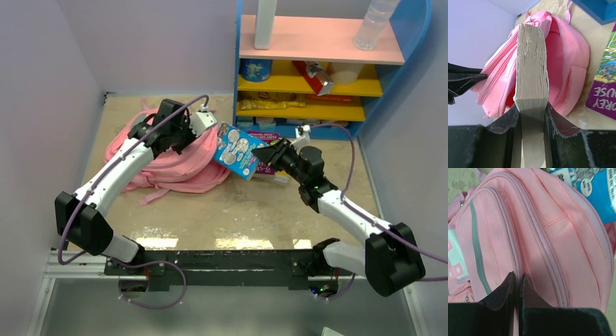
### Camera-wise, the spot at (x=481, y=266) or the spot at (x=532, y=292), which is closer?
The spot at (x=532, y=292)

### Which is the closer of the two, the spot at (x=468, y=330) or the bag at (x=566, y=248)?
The spot at (x=468, y=330)

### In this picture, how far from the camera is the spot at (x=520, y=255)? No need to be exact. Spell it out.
Fourteen centimetres

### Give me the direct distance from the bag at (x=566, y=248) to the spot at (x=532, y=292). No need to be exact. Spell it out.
Eight centimetres

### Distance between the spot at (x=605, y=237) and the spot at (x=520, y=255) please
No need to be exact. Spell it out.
Nine centimetres

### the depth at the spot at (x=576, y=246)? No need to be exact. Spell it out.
Fifteen centimetres

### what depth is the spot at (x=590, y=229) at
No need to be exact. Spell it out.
Fifteen centimetres

